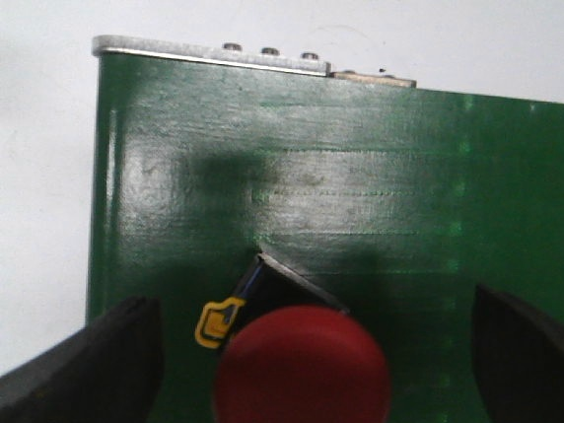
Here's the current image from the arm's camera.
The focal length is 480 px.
Input: For a student exercise: find the displacement, in the gripper frame, from the fingertips to the red button.
Output: left by 0.3cm, then down by 1.2cm, then forward by 0.3cm
Input: Operator check: the green belt left or right of TCP?
Output: right
Input: Give the depth of the green belt relative to the camera.
Output: approx. 17.6cm
Input: Up or down, and how much, to bring the fingers in line with the green belt in the wrist camera picture?
Output: up by 2.3cm
